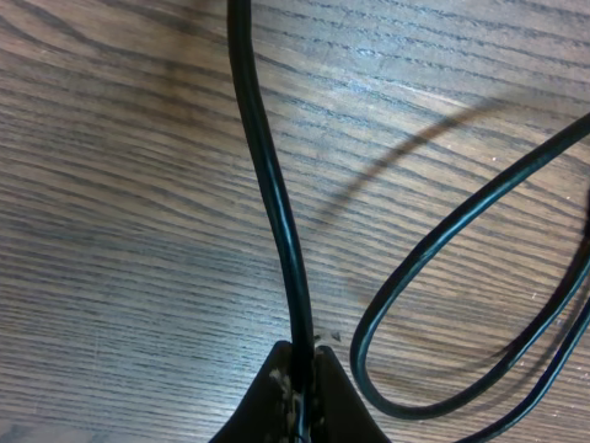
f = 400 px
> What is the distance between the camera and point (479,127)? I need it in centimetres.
About 14.2 cm from the camera.
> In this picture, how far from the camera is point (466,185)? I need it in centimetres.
Point (466,185) sits about 14.8 cm away.
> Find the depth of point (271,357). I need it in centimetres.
It's roughly 8.4 cm from the lens.
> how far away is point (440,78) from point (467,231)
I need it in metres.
Approximately 0.059 m.
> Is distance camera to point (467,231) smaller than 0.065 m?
Nope
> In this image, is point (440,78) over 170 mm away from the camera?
Nope
